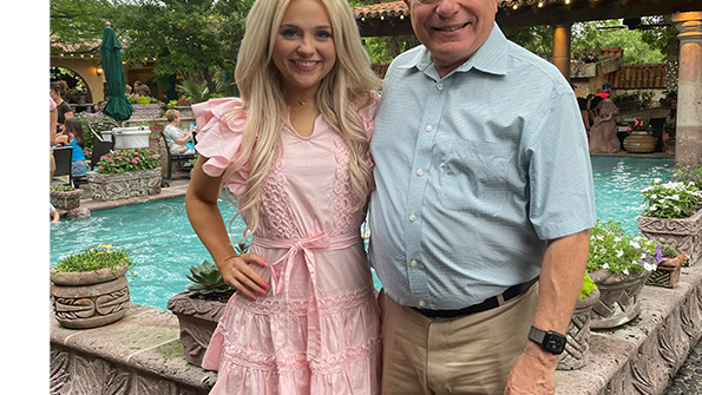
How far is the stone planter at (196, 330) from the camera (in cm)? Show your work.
Edges: (218, 300), (192, 365)
Real size ≈ 30.0 cm
Apparent size = sqrt((218 - 192)^2 + (365 - 300)^2) = 70 px
Focal length ≈ 600 px
Distance = focal length * real size / apparent size = 600 * 30.0 / 70 = 257.1 cm
